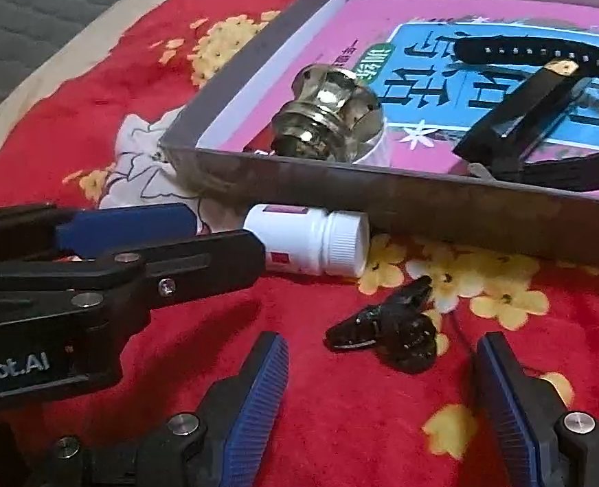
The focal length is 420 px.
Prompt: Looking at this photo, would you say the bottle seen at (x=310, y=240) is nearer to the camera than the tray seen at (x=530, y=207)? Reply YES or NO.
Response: NO.

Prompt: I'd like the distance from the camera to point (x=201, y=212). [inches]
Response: 8.1 inches, roughly.

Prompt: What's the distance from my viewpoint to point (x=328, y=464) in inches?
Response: I'd estimate 4.7 inches.

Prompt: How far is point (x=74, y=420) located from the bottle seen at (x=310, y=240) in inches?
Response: That's roughly 5.3 inches.

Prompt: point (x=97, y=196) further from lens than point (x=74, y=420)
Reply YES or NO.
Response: YES.

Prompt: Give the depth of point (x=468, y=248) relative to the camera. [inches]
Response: Roughly 6.0 inches from the viewpoint.

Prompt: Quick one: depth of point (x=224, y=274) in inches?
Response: About 5.1 inches.

